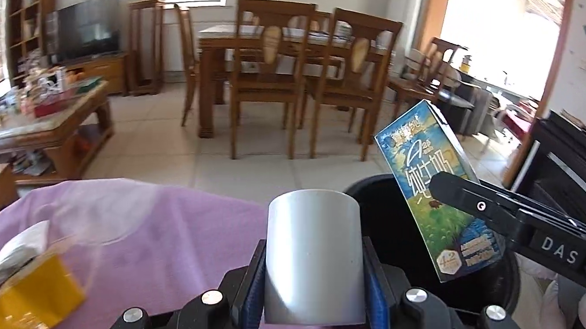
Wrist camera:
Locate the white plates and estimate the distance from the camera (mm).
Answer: I don't see any white plates in this image.
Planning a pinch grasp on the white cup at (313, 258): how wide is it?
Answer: 37 mm.
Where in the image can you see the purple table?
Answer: (145, 238)
